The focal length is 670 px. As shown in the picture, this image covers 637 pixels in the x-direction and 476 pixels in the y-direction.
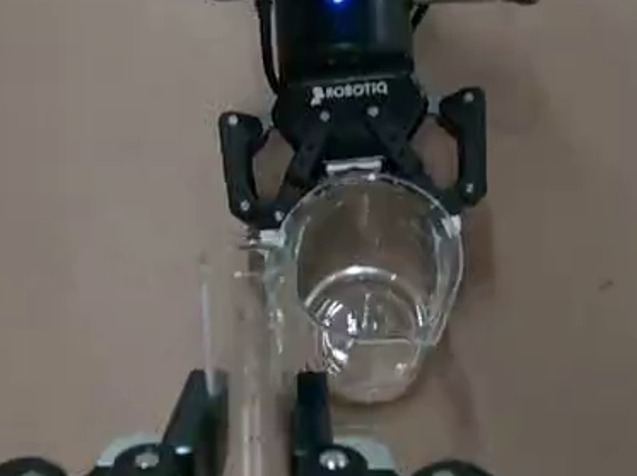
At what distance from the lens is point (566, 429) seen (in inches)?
13.48

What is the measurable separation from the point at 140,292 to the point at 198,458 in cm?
26.1

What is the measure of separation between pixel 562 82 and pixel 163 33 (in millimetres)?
283

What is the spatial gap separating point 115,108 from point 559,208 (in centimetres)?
29.1

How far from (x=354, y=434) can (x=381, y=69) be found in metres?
0.187

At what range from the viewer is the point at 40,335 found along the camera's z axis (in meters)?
0.361

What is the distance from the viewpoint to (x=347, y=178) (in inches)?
12.71

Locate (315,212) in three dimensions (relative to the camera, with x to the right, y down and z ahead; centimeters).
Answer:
(-0.2, -1.3, 32.5)

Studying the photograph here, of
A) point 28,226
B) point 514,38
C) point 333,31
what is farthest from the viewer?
point 514,38

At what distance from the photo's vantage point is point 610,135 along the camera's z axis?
0.428 m

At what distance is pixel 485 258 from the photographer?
0.386 meters

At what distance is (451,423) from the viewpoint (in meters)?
0.343

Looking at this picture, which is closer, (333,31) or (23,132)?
(333,31)

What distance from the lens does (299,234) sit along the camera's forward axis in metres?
0.326

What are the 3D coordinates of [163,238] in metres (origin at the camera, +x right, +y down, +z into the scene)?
(-0.092, 0.000, 0.390)

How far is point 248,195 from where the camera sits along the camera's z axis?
352 mm

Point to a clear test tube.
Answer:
(243, 456)

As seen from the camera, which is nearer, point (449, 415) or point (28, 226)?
point (449, 415)
